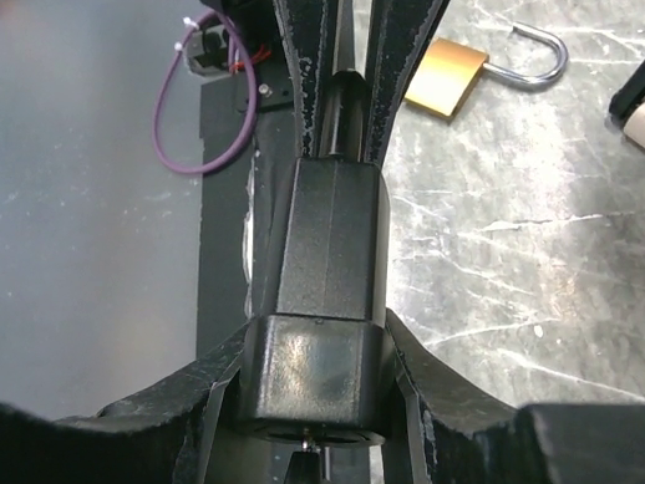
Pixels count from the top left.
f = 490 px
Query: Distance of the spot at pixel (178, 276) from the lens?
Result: approx. 47 cm
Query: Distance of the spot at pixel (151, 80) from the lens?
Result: approx. 56 cm
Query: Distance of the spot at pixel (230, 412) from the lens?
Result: approx. 9 cm
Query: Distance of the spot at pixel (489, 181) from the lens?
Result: approx. 40 cm
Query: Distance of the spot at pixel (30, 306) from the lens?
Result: approx. 53 cm
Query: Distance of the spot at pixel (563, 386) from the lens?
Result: approx. 34 cm
